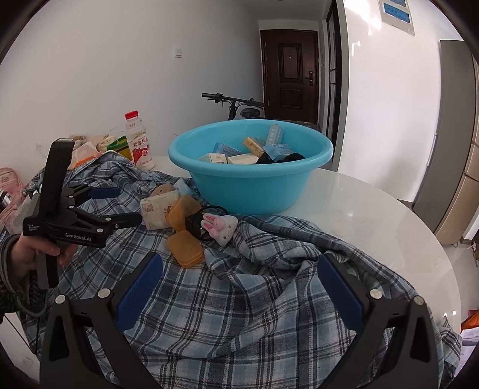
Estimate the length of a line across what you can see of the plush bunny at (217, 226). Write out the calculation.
Physical span ≈ 5.0 cm
Edges: (202, 220), (233, 233)
Span in the image = √((233 - 202)² + (233 - 220)²) = 34 px
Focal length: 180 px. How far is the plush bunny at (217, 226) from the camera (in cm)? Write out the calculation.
Distance from the camera = focal length · physical span / span in the image = 180 · 5.0 / 34 = 26.5 cm
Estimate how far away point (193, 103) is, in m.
1.415
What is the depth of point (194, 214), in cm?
29.7
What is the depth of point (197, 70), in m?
1.327
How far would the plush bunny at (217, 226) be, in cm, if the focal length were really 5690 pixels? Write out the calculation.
Distance from the camera = focal length · physical span / span in the image = 5690 · 5.0 / 34 = 836.8 cm
